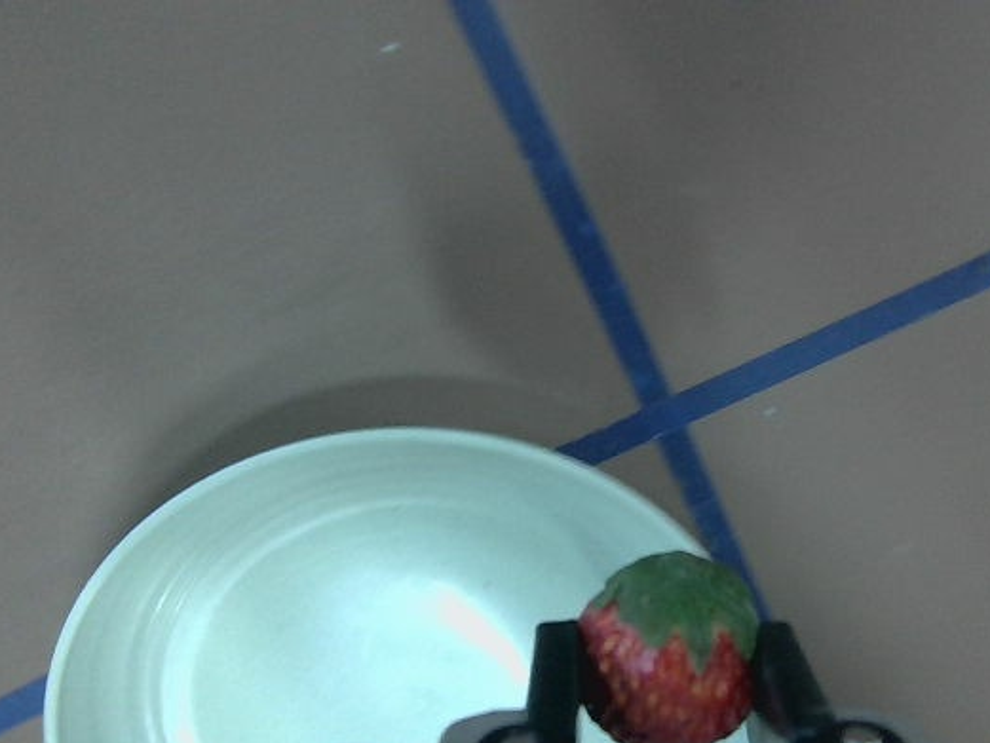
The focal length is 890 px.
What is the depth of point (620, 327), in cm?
24.1
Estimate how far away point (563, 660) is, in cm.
13.7
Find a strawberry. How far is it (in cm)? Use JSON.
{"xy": [671, 626], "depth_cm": 14.0}
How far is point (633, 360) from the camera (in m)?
0.244
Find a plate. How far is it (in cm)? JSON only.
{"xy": [346, 590], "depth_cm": 24.9}
